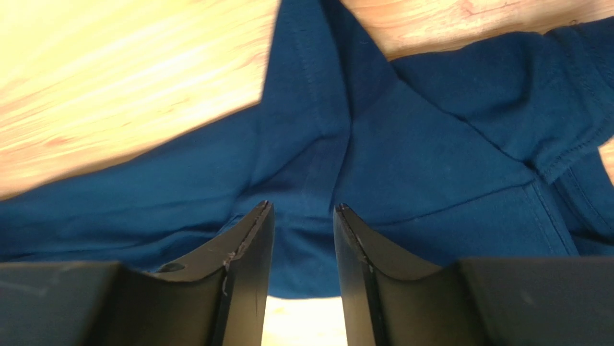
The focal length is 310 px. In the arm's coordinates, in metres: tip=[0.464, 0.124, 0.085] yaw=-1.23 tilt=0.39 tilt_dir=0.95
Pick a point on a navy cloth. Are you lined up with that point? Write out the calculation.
Navy cloth: at (432, 158)
Where the gripper would land: (325, 148)
Error right in the picture ≈ 0.066 m
Error up in the picture ≈ -0.001 m
Picture right, in the arm's axes = (cos(yaw), sin(yaw)) = (cos(-1.23), sin(-1.23)) = (0.334, -0.942)
Picture up, in the arm's axes = (-sin(yaw), cos(yaw)) = (0.942, 0.334)
Move = error right × picture right + error up × picture up = 0.066 × (0.334, -0.942) + (-0.001) × (0.942, 0.334) = (0.021, -0.063) m
Target = tip + move = (0.464, 0.124) + (0.021, -0.063) = (0.485, 0.061) m
Length of the move = √(0.021² + (-0.063)²) = 0.066 m
Lined up (within 0.02 m)? 0.066 ≥ 0.02, so no
